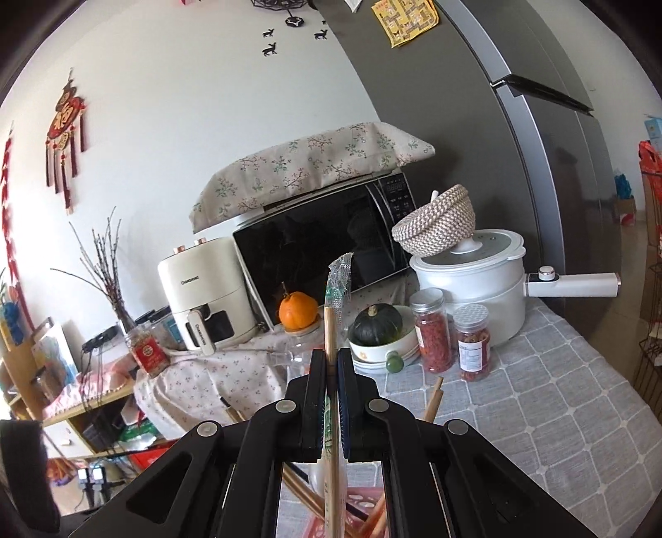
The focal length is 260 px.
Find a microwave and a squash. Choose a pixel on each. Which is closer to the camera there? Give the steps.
Microwave: pixel (286, 249), depth ≈ 56.3 cm
Squash: pixel (377, 325), depth ≈ 47.7 cm
Compare the depths: 47.7 < 56.3
Closer: squash
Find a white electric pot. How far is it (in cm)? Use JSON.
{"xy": [481, 270], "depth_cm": 34.7}
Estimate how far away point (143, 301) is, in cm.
78.6
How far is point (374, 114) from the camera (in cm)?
82.8
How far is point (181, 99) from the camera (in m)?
0.650
